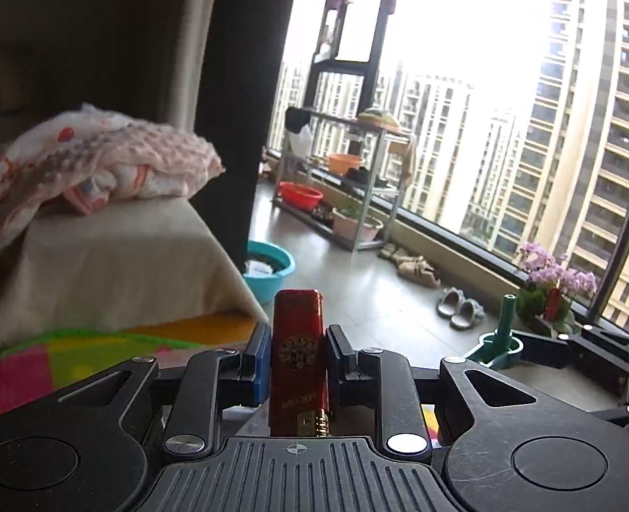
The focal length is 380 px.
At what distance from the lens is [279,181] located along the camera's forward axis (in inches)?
112.03

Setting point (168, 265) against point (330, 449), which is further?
point (168, 265)

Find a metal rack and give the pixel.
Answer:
(360,182)

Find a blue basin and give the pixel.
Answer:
(269,269)

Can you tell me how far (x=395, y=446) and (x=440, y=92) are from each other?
2566mm

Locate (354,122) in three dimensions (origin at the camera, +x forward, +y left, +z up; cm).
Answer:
(219.5, -24.9, 81.2)

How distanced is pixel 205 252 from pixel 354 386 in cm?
39.0

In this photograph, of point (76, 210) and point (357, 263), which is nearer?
point (76, 210)

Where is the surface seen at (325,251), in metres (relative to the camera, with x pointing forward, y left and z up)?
(2.223, -0.065, 0.024)

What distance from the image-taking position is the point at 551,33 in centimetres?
156.3

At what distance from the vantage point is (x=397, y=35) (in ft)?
7.655

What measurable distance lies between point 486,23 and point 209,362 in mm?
2523

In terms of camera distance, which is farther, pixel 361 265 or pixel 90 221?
pixel 361 265

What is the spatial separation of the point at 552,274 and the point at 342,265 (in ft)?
3.676

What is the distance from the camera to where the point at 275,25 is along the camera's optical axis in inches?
36.02

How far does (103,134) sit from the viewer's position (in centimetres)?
39.9

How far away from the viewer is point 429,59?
2.215 metres

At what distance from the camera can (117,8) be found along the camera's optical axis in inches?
33.57

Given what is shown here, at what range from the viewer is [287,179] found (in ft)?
9.691
